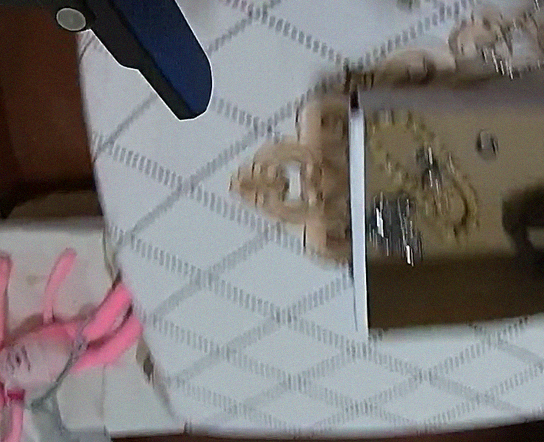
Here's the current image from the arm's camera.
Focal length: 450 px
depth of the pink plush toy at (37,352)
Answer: Relative to the camera, the pink plush toy at (37,352) sits at a depth of 65.0 cm.
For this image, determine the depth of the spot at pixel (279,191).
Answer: The spot at pixel (279,191) appears at a camera distance of 27.8 cm.
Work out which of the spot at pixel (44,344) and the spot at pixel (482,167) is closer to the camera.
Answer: The nearer to the camera, of the spot at pixel (44,344) and the spot at pixel (482,167), is the spot at pixel (482,167).
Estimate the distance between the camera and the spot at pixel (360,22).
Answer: The spot at pixel (360,22) sits 22.8 cm from the camera.
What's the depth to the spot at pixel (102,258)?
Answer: The spot at pixel (102,258) has a depth from the camera of 61.8 cm.
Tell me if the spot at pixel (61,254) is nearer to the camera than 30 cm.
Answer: No.
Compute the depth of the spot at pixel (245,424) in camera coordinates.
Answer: The estimated depth of the spot at pixel (245,424) from the camera is 38.0 cm.
